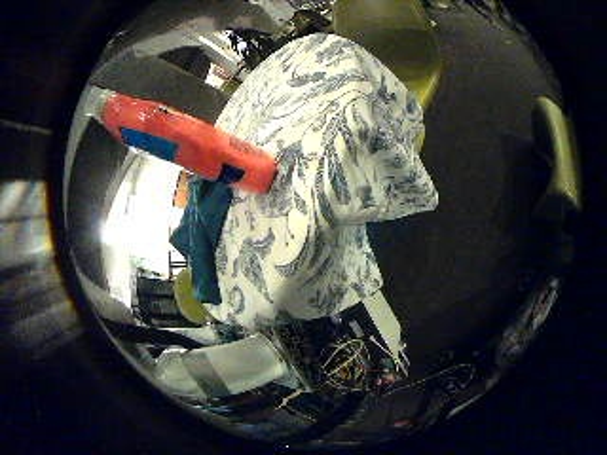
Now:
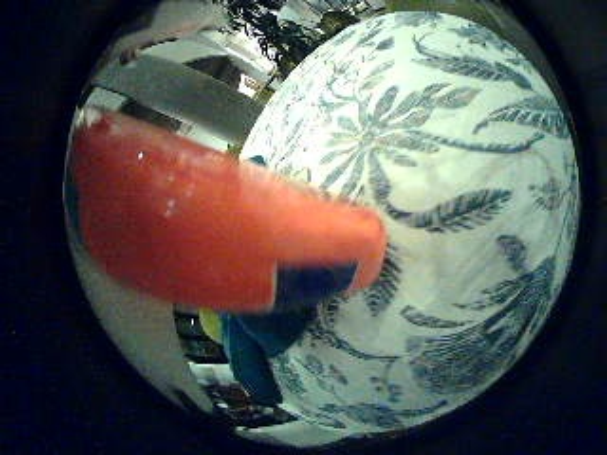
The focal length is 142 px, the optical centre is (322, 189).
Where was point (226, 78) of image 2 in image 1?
[196, 69]
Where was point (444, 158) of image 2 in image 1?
[271, 123]
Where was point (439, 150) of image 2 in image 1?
[271, 121]
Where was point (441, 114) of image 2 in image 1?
[277, 108]
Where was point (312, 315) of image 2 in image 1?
[232, 195]
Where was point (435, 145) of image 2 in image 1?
[271, 119]
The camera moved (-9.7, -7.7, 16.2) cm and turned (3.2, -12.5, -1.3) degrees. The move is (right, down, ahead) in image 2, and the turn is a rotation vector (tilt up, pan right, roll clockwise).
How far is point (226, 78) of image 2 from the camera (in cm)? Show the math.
Same point in image 1: (196, 69)
Lens distortion: too large to triangulate
Estimated depth ≈ 323.7 cm
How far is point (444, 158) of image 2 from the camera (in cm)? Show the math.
Same point in image 1: (271, 123)
Lens distortion: too large to triangulate
Estimated depth ≈ 6.0 cm
